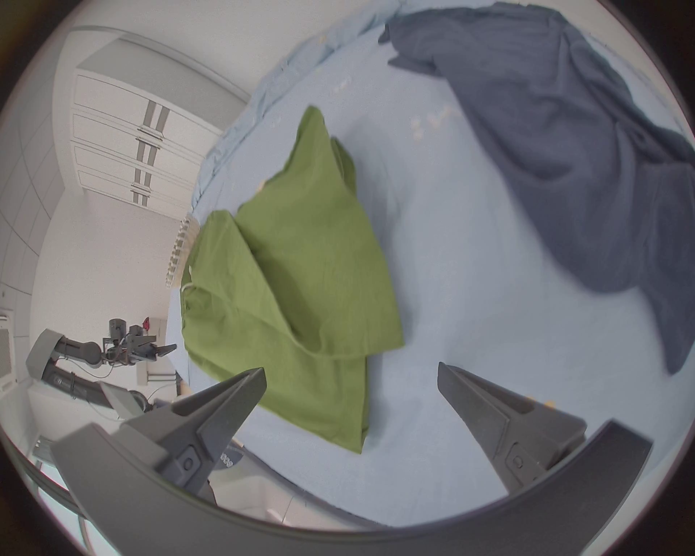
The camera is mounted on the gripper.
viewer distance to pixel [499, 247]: 9 cm.
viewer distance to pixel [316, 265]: 15 cm.
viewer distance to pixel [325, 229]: 15 cm.
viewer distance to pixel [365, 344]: 12 cm.
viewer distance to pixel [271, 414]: 18 cm.
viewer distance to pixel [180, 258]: 45 cm.
